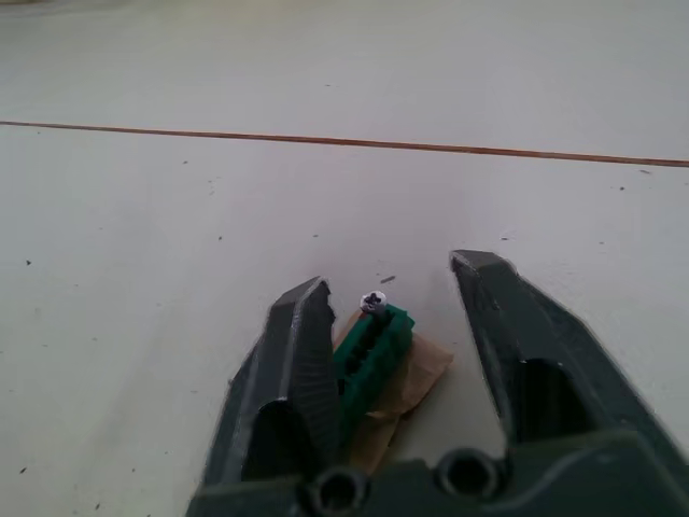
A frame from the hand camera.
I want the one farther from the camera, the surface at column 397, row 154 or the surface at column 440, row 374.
The surface at column 397, row 154.

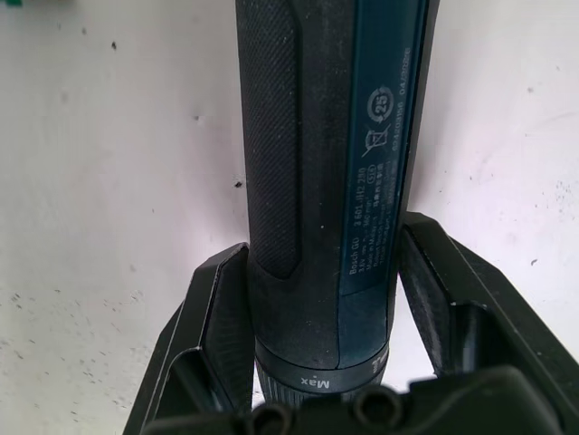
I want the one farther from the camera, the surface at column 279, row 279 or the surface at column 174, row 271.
The surface at column 174, row 271.

